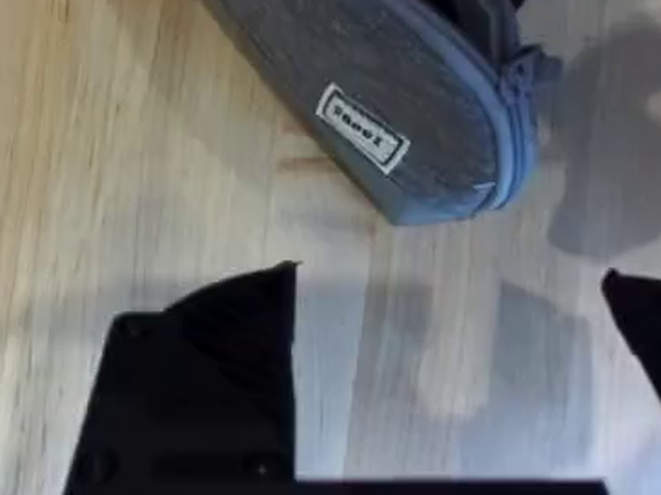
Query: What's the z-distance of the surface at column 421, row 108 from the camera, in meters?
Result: 0.233 meters.
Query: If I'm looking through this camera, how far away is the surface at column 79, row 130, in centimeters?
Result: 27.9 centimeters.
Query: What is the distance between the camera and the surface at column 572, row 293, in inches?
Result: Close to 11.5 inches.
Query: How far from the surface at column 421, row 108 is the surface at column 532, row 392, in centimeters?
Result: Roughly 13.3 centimeters in a straight line.
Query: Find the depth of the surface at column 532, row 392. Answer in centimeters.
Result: That's 28.5 centimeters.
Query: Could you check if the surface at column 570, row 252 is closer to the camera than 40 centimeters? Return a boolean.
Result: True
